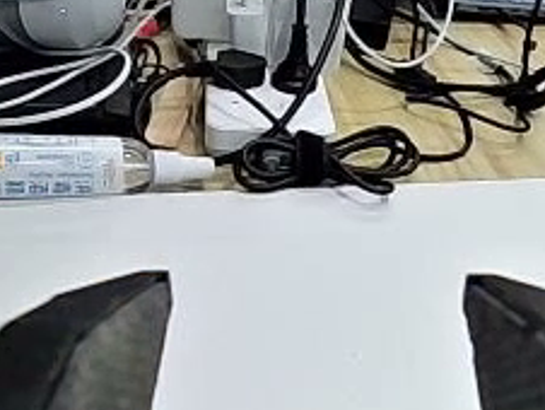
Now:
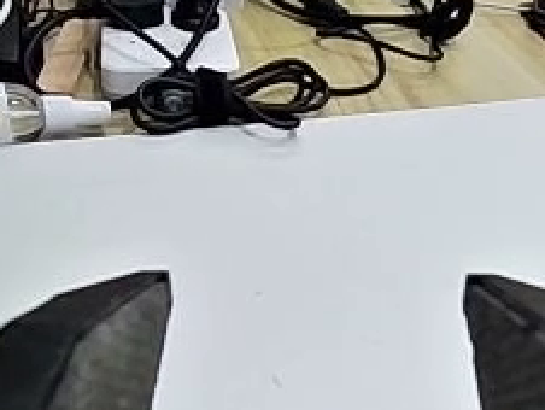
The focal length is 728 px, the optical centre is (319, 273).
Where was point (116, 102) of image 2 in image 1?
[219, 158]
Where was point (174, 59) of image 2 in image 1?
[275, 120]
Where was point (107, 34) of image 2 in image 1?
[211, 93]
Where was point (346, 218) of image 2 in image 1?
[437, 286]
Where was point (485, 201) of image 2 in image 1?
out of view
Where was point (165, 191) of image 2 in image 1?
[264, 249]
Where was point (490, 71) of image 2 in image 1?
out of view
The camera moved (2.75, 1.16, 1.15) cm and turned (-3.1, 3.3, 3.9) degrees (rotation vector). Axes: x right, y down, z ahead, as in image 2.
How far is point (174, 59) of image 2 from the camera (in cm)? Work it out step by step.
Same point in image 1: (275, 120)
Lens distortion: small
Without the rotation = (275, 120) rotated by (3.1, -3.3, -3.9) degrees = (220, 82)
Shift in x = 220 - 174 = 46 px
Pixels from centre = 220 - 319 = -99 px
Depth = (focal length · move right - pixels from centre · move ahead) / shift = (728 · 2.75 - (-99) · 1.15) / 46 = (2002 - (-113.85)) / 46 = 2115.85 / 46 = 46.0 cm
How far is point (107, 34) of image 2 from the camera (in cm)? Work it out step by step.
Same point in image 1: (211, 93)
Lens distortion: small
Without the rotation = (211, 93) rotated by (3.1, -3.3, -3.9) degrees = (152, 58)
Shift in x = 152 - 107 = 45 px
Pixels from centre = 152 - 319 = -167 px
Depth = (focal length · move right - pixels from centre · move ahead) / shift = (728 · 2.75 - (-167) · 1.15) / 45 = (2002 - (-192.05)) / 45 = 2194.05 / 45 = 48.8 cm
